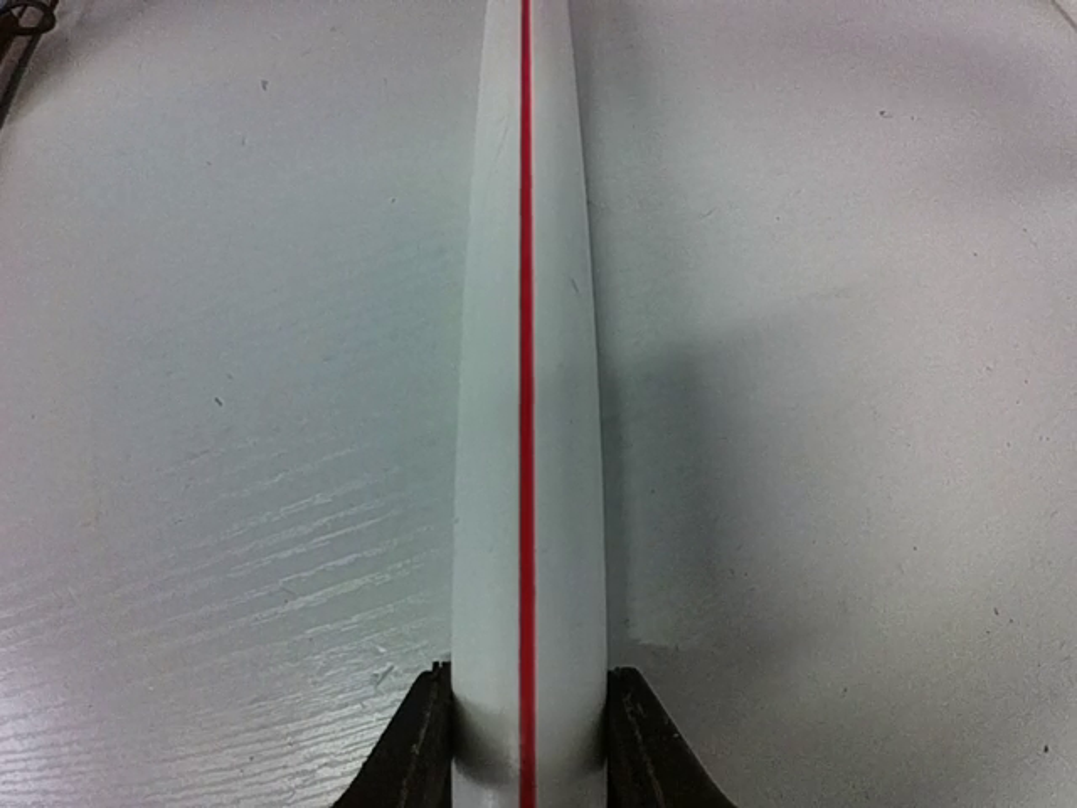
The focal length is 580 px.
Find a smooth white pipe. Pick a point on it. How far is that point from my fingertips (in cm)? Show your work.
Where the fingertips would meet: pixel (538, 695), depth ≈ 9.4 cm
Smooth white pipe: pixel (498, 652), depth ≈ 8.9 cm
Ahead = object depth − fingertip depth = 8.9 − 9.4 = -0.5 cm
Right of the fingertips ≈ -0.7 cm
Down from the fingertips ≈ -1.1 cm
Straight-line distance = √(ahead² + right² + down²) = √((-0.5)² + (-0.7)² + (-1.1)²) = 1.4 cm
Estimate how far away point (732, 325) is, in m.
0.116
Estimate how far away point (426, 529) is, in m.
0.103
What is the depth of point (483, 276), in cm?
11.8
